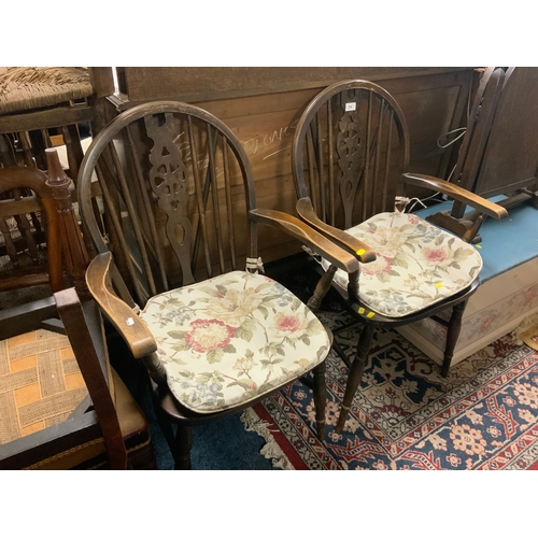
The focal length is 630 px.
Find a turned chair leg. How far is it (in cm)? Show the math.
Location: (355, 373)
Edge pixels: (338, 433), (370, 324)
Size in pixels = √((370 − 338)² + (433 − 324)²) = 114 px
Physical size ≈ 32.2 cm
Depth = focal length × physical size ÷ size in pixels = 630 × 32.2 ÷ 114 = 177.9 cm
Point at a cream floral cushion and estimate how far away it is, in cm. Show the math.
Location: (234, 340)
Edge pixels: (158, 342), (326, 336)
Size in pixels = √((326 − 158)² + (342 − 336)²) = 168 px
Physical size ≈ 43.0 cm
Depth = focal length × physical size ÷ size in pixels = 630 × 43.0 ÷ 168 = 161.2 cm
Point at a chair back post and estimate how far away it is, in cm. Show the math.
Location: (67, 224)
Edge pixels: (51, 149), (83, 298)
Size in pixels = √((83 − 51)² + (298 − 149)²) = 152 px
Physical size ≈ 36.6 cm
Depth = focal length × physical size ÷ size in pixels = 630 × 36.6 ÷ 152 = 151.7 cm
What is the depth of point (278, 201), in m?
2.03
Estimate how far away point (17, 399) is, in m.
1.43
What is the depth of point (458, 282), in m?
1.79
